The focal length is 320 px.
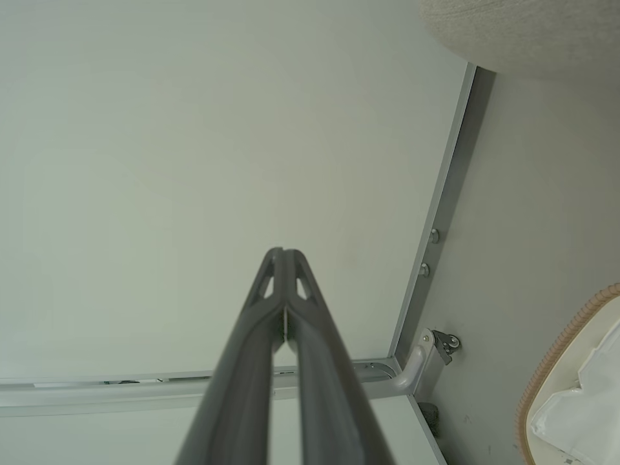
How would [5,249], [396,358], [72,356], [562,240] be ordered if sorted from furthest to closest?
[396,358] > [72,356] > [5,249] > [562,240]

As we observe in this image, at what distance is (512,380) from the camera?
62.8 cm

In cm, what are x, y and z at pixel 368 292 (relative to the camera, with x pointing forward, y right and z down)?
(84.2, 14.9, 15.5)

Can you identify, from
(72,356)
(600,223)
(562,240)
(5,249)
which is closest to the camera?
(600,223)

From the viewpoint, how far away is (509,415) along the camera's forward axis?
63.1 cm

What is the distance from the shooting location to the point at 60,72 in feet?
1.625

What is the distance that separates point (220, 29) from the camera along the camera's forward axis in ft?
1.688

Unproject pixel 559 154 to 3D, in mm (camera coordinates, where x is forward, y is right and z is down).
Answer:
(530, 392, -123)

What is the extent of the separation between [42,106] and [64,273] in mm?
370

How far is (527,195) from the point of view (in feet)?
1.951

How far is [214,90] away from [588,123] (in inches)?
23.18

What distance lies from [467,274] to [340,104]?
47.2cm

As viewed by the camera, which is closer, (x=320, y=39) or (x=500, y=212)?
(x=320, y=39)

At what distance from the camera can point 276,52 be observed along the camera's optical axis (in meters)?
0.546

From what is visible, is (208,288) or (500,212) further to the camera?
(208,288)

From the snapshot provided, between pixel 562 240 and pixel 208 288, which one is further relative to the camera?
pixel 208 288

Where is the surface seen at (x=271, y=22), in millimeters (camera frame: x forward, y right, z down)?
(524, -65, -357)

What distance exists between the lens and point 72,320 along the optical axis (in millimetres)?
722

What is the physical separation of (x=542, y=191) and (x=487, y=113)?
21.3cm

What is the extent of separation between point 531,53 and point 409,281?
667 mm

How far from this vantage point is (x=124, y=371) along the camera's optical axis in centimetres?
83.1

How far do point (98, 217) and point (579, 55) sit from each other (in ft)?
2.462

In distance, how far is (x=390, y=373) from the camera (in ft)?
3.086
